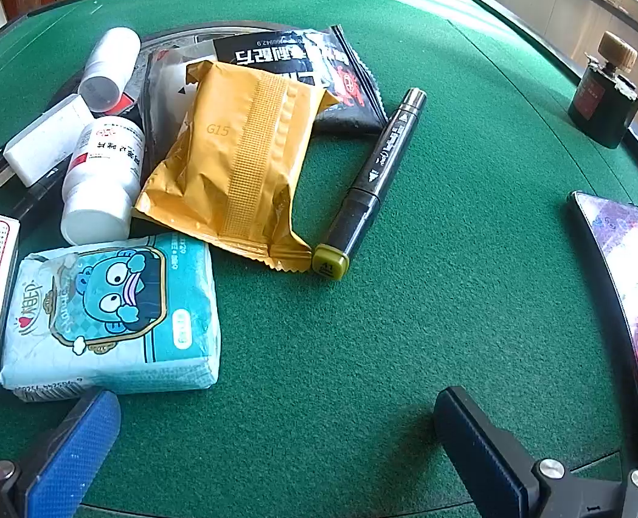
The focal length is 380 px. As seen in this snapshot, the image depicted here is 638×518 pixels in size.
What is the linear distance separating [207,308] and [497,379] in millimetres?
104

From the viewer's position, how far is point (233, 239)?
0.13 metres

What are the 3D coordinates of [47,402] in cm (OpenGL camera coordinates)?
(-9.4, -5.0, -10.0)

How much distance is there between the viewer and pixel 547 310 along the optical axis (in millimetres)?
141

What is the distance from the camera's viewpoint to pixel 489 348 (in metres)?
0.13

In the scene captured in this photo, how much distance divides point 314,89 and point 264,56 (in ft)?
0.14

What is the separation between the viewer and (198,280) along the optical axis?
114mm

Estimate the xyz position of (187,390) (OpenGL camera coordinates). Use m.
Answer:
(-0.042, -0.042, -0.111)

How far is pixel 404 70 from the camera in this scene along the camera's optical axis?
0.26 m

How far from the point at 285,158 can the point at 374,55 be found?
0.654 ft

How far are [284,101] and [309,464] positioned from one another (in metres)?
0.13

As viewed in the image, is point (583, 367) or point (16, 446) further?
point (583, 367)

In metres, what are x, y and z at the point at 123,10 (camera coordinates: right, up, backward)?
(-0.239, 0.330, -0.360)

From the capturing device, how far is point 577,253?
0.536ft

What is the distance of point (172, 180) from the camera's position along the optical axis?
12.4 cm

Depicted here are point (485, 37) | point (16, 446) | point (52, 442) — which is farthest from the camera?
point (485, 37)

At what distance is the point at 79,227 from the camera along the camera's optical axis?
119mm

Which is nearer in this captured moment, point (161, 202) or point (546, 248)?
point (161, 202)

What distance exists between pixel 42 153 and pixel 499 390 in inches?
8.80

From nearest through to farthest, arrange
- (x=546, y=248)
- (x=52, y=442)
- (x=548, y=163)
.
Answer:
(x=52, y=442) < (x=546, y=248) < (x=548, y=163)

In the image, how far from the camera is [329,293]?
0.451ft

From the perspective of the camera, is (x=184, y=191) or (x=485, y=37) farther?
(x=485, y=37)

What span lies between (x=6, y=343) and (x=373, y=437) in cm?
12.4
